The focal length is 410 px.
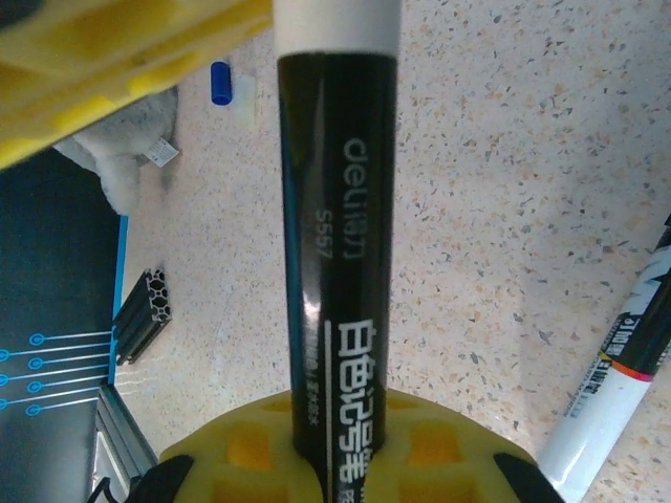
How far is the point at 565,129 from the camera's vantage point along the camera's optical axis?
150mm

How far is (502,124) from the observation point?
16.8 centimetres

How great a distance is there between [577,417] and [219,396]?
0.287 meters

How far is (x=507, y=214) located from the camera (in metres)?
0.166

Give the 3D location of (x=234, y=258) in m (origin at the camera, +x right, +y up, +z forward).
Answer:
(-0.083, -0.002, 0.334)

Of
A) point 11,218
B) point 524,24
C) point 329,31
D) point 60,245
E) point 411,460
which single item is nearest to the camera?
point 329,31

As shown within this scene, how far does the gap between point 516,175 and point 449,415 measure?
0.393 feet

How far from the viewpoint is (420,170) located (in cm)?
19.8

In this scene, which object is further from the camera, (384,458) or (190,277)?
(190,277)

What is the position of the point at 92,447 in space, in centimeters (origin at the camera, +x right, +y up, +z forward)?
(-40.1, -31.6, 66.7)

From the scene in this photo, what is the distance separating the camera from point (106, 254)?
0.623 meters

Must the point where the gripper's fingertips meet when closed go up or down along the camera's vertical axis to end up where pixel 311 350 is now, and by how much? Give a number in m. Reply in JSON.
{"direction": "up", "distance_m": 0.021}

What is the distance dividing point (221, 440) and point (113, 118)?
1.344 feet

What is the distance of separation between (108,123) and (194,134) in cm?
7.9

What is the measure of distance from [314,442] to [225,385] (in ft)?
0.989

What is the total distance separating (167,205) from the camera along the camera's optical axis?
451 mm

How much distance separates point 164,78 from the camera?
0.055 m

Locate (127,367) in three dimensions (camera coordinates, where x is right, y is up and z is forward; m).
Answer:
(-0.282, -0.150, 0.548)

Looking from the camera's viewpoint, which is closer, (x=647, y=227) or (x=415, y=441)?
(x=415, y=441)

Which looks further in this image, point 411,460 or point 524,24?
point 524,24

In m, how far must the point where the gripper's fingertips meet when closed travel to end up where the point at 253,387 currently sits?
0.234

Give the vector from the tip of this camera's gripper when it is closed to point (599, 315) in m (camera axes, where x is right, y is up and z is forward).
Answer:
(0.089, 0.014, 0.048)

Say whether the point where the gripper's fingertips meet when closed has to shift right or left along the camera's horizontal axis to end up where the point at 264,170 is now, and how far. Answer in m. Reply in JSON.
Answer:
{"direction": "left", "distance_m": 0.055}

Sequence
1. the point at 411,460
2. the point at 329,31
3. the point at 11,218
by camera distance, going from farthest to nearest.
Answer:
the point at 11,218
the point at 411,460
the point at 329,31

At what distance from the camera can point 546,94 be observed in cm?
15.5

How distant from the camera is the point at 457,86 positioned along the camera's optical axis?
184 millimetres

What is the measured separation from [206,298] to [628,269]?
12.64 inches
